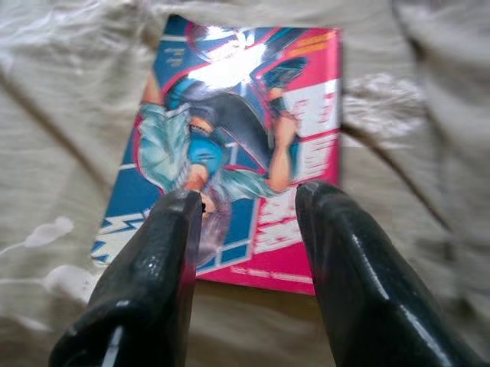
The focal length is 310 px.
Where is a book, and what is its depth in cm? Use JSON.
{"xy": [237, 121], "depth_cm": 22.0}
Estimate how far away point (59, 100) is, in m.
0.25
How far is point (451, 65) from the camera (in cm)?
18.5
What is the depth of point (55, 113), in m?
0.25
